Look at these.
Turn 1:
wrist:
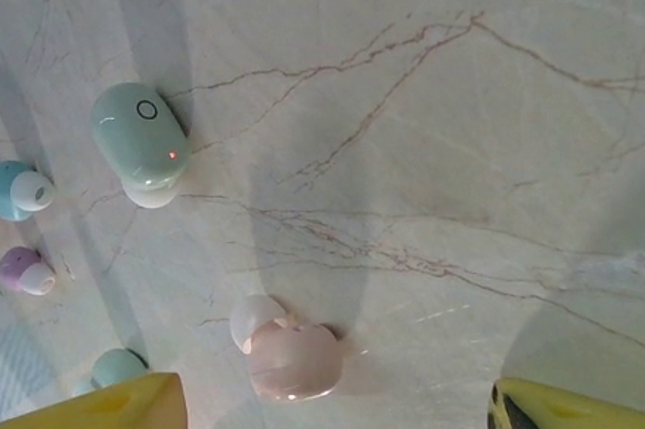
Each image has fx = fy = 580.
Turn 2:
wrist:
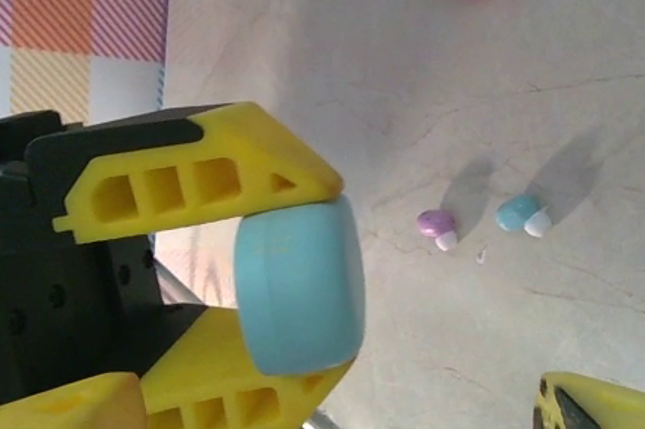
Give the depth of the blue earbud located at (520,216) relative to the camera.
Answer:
11 inches
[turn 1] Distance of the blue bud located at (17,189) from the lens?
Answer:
7 inches
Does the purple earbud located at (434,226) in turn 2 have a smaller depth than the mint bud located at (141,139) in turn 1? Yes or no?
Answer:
no
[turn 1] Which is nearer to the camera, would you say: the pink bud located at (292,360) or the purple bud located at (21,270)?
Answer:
the pink bud
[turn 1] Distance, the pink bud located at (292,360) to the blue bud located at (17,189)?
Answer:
5 inches
